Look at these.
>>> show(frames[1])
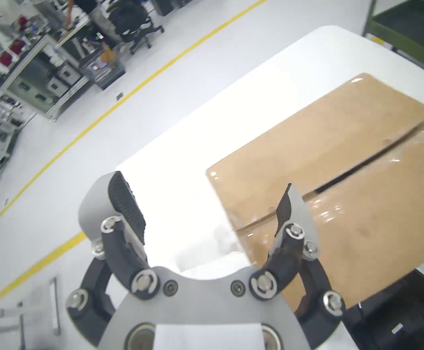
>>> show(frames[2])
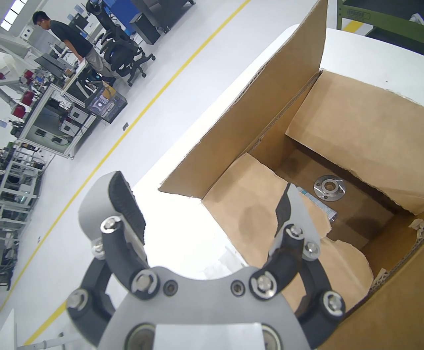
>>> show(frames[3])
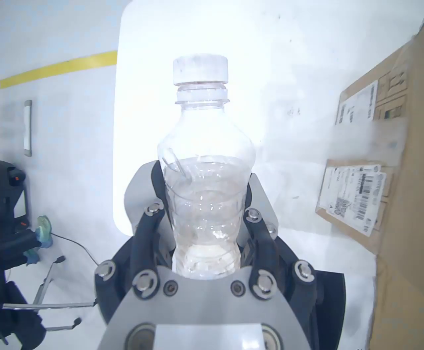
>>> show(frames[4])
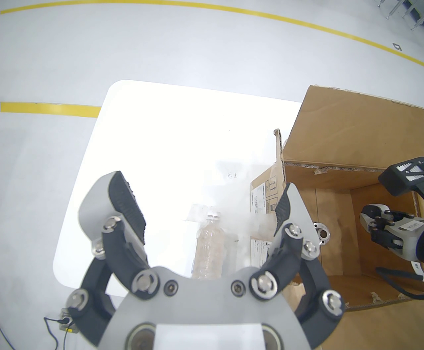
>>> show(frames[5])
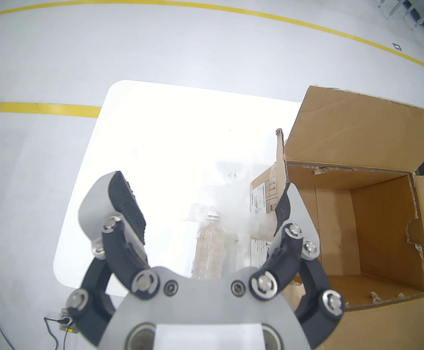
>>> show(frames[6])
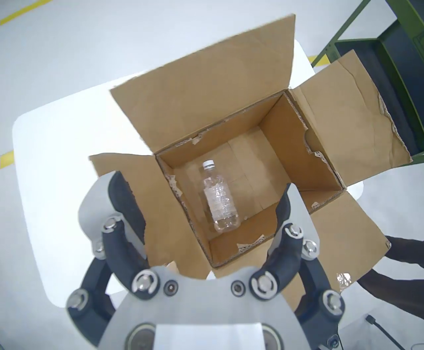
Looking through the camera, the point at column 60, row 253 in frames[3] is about 129.8 centimeters away.
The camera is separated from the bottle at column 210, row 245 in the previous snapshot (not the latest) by 38.2 centimeters.
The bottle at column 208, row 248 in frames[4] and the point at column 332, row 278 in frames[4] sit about 30.4 centimeters from each other.
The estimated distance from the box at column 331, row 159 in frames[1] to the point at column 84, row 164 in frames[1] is 228.7 centimeters.
